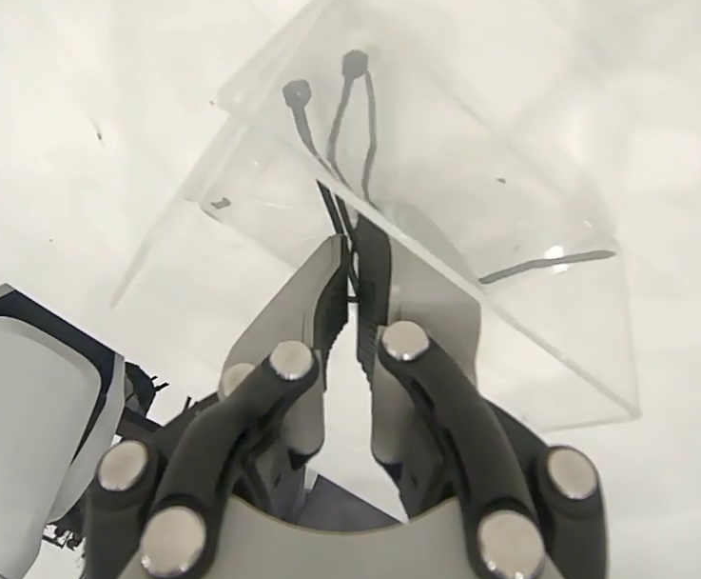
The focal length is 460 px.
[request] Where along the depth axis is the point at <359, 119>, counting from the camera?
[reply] 10.0 cm
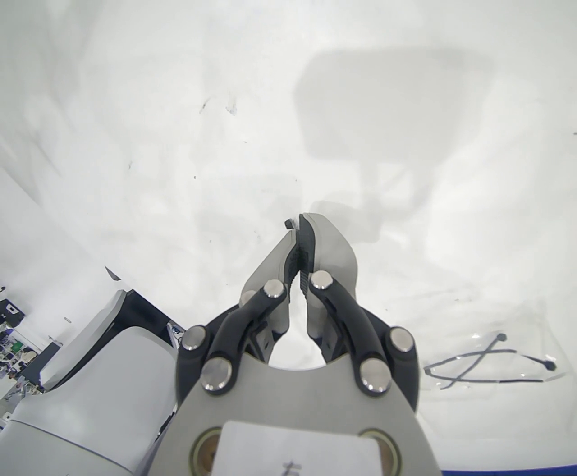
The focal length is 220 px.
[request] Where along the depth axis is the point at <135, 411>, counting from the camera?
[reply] 32.3 cm
